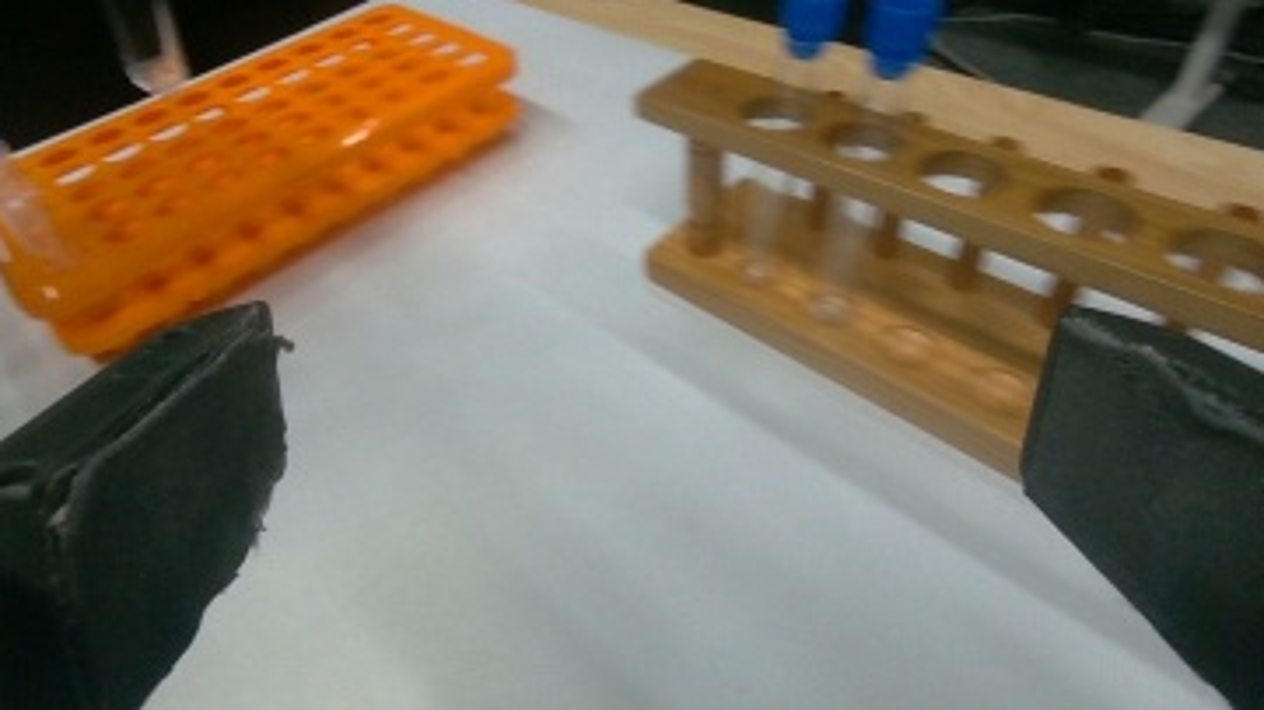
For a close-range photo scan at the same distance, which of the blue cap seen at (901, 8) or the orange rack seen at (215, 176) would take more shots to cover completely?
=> the orange rack
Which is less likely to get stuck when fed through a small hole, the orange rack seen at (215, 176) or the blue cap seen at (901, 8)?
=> the blue cap
